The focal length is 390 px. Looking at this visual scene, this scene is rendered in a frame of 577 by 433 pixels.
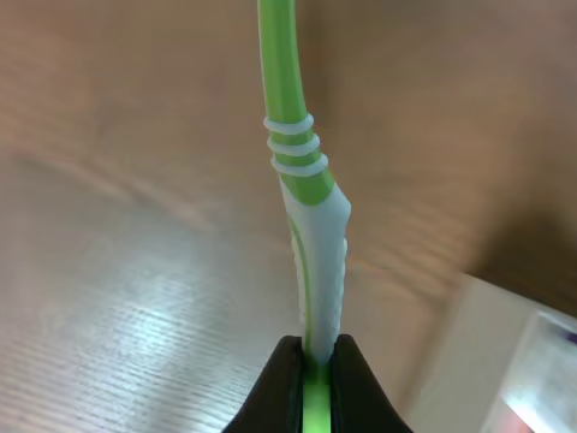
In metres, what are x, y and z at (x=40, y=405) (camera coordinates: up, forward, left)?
(-0.137, 0.289, 0.180)

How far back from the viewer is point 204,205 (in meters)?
0.285

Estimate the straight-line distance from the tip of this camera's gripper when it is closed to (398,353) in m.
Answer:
0.248

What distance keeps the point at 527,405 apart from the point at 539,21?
11.03 inches

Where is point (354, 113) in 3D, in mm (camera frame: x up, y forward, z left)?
(76, 288, -49)

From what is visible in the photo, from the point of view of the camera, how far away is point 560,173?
310 mm

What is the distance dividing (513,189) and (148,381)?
32.3cm

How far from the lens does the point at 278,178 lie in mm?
288

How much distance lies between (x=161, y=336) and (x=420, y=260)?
0.206 meters

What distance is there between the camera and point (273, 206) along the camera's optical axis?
29.0 cm

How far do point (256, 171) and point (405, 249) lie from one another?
13.1 cm

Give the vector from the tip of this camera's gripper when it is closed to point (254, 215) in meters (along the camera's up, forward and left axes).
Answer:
(0.034, 0.194, 0.029)

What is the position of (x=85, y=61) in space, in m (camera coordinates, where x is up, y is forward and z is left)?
(0.103, 0.266, 0.135)

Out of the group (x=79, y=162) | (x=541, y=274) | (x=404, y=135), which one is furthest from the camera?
(x=541, y=274)

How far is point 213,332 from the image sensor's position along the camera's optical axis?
0.296 meters

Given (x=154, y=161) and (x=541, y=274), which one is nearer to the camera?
(x=154, y=161)

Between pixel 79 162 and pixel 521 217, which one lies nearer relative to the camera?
pixel 79 162

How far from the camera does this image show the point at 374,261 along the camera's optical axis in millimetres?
303

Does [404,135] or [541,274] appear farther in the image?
[541,274]

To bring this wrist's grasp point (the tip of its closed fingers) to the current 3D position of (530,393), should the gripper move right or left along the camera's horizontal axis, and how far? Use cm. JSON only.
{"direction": "right", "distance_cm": 13.8}

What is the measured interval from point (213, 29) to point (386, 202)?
0.176 meters

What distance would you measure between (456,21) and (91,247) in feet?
1.032

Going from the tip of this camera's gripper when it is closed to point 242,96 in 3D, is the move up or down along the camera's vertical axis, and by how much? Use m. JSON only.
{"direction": "up", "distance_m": 0.119}

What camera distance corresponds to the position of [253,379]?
0.303 m

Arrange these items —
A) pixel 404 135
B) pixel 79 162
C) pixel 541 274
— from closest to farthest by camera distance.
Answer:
pixel 79 162 → pixel 404 135 → pixel 541 274

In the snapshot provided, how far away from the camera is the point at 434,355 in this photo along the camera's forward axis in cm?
30.2

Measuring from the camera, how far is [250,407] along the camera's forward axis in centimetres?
6.3
